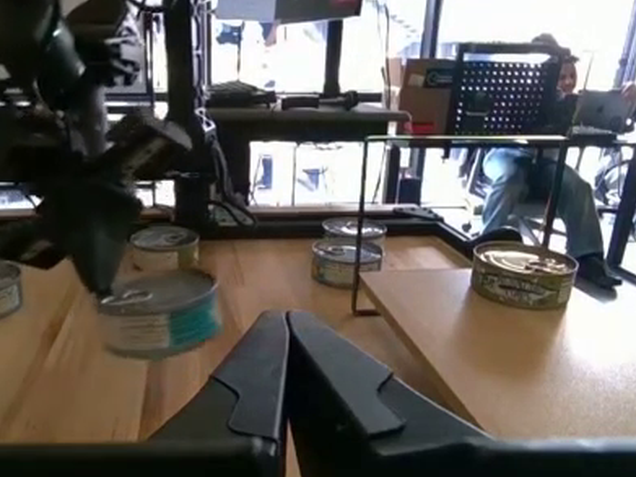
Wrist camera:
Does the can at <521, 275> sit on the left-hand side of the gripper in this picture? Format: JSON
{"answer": false}
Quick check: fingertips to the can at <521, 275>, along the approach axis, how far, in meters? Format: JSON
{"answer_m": 0.324}
